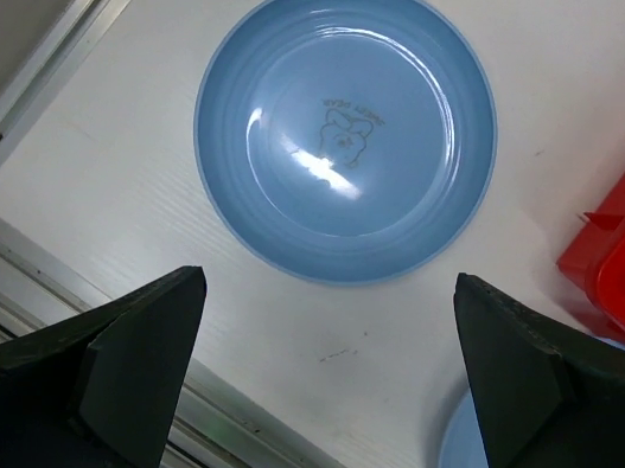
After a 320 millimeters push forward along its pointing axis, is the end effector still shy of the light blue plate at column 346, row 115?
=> No
